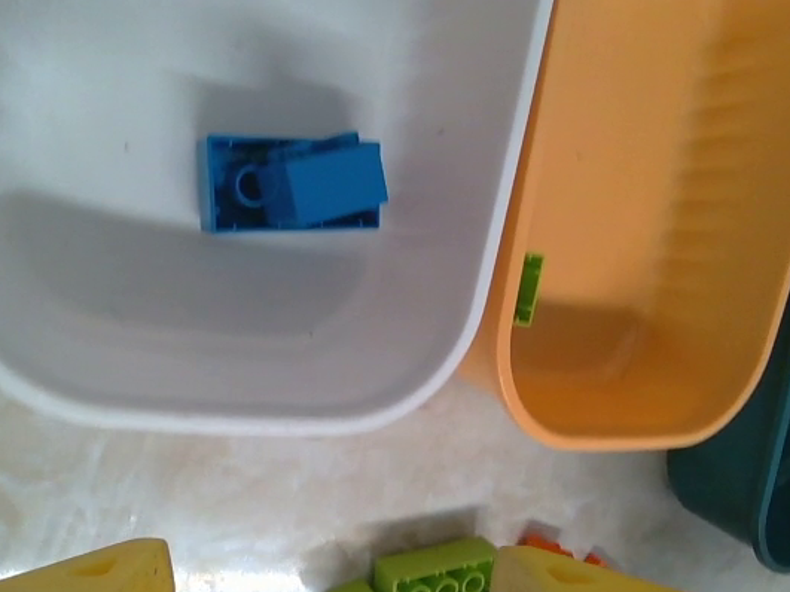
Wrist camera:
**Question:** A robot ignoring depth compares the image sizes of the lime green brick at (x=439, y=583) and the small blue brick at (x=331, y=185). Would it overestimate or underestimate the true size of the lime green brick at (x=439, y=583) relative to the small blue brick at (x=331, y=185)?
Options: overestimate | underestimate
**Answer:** underestimate

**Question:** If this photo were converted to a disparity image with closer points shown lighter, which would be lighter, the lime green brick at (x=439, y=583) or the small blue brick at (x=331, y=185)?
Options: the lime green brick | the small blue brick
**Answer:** the small blue brick

